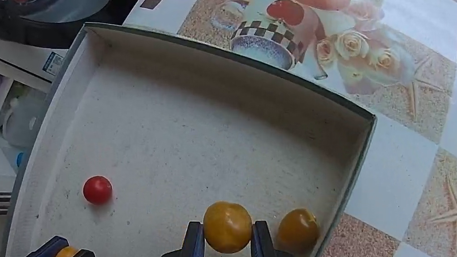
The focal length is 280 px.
Question: In a horizontally flipped copy of this photo, which side of the similar tan round fruit at x=226, y=222 would the red tomato at x=97, y=190 be on: right or left?
Answer: right

Question: Suppose scene points in front of the lens get negative z values. Which object's z is the maximum of the two, the red tomato at x=97, y=190 or the similar tan round fruit at x=226, y=222?
Answer: the similar tan round fruit

Question: First claim: the red tomato at x=97, y=190 is not nearer the camera than the similar tan round fruit at x=226, y=222. Second claim: the similar tan round fruit at x=226, y=222 is not nearer the camera than the red tomato at x=97, y=190. Which is mistaken, the first claim or the second claim?
Answer: the second claim

Question: To widen the gap between the similar tan round fruit at x=226, y=222 and the red tomato at x=97, y=190, which way in the picture should the similar tan round fruit at x=226, y=222 be slid, right or left?
Answer: right

